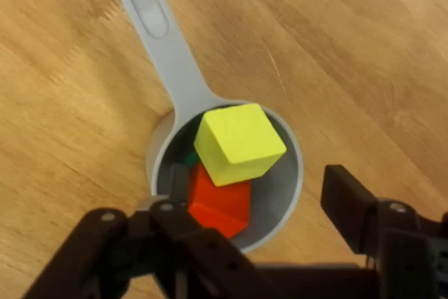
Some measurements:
[request] Looking at the gripper camera image, is the yellow block located at (x=240, y=146) narrower than 0.7 inches? Answer in JSON.
[reply] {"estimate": false}
[request] The orange block located at (x=218, y=203) is the goal: which vertical direction on screen gets the yellow block located at (x=240, y=146) there? Answer in JSON.
[reply] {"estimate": "down"}
